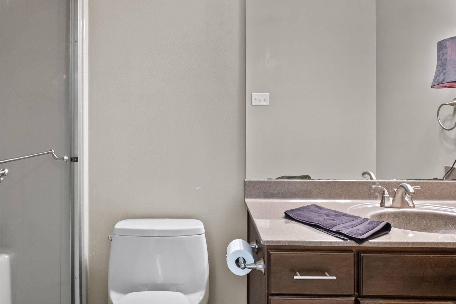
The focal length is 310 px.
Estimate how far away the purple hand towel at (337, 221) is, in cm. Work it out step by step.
Edges: (285, 210), (383, 234)
Physical span ≈ 41.3 cm
Apparent span = √((383 - 285)² + (234 - 210)²) = 101 px
Depth = focal length × physical span / apparent span = 310 × 41.3 / 101 = 126.8 cm
